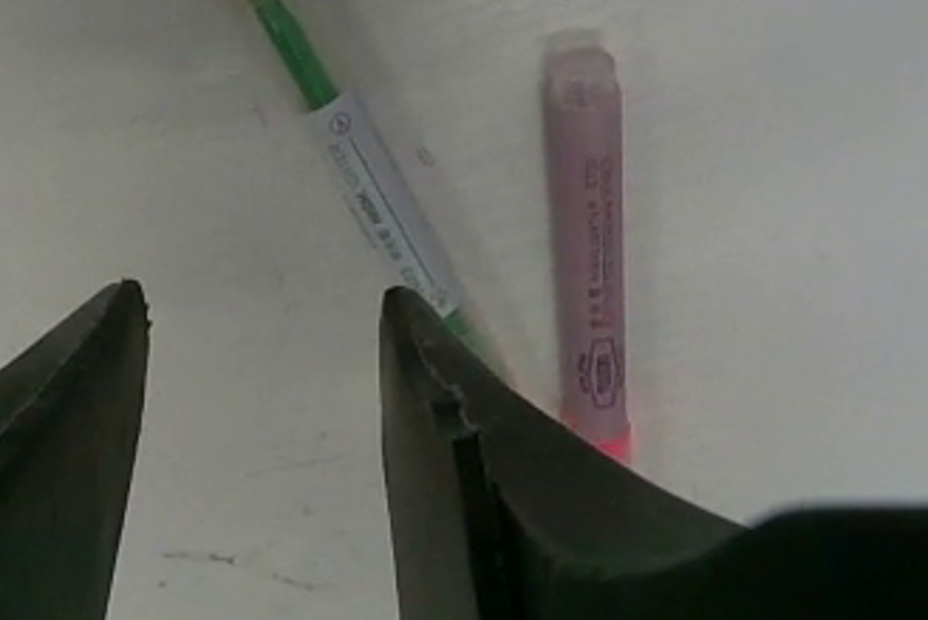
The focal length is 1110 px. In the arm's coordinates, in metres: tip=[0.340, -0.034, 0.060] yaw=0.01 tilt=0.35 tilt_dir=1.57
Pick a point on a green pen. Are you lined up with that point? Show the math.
Green pen: at (372, 185)
Going straight down, the gripper lands at: (269, 144)
Error right in the image ~ 0.018 m
Error up in the image ~ -0.009 m
Image right, in the arm's axes = (cos(yaw), sin(yaw)) = (cos(0.01), sin(0.01)) = (1.000, 0.010)
Image up, in the arm's axes = (-sin(yaw), cos(yaw)) = (-0.010, 1.000)
Move = error right * image right + error up * image up = 0.018 * (1.000, 0.010) + (-0.009) * (-0.010, 1.000) = (0.018, -0.009) m
New position = tip + move = (0.340, -0.034) + (0.018, -0.009) = (0.358, -0.043) m
Distance to move = sqrt(0.018**2 + (-0.009)**2) = 0.02012 m
Lined up (within 0.02 m)? 0.02012 >= 0.02, so no
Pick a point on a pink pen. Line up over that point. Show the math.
Pink pen: at (578, 72)
Going straight down, the gripper lands at: (269, 144)
Error right in the image ~ 0.050 m
Error up in the image ~ 0.015 m
Image right, in the arm's axes = (cos(yaw), sin(yaw)) = (cos(0.01), sin(0.01)) = (1.000, 0.010)
Image up, in the arm's axes = (-sin(yaw), cos(yaw)) = (-0.010, 1.000)
Move = error right * image right + error up * image up = 0.050 * (1.000, 0.010) + 0.015 * (-0.010, 1.000) = (0.050, 0.015) m
New position = tip + move = (0.340, -0.034) + (0.050, 0.015) = (0.390, -0.019) m
Distance to move = sqrt(0.050**2 + 0.015**2) = 0.052 m
Already lined up (within 0.02 m)? 0.052 >= 0.02, so no
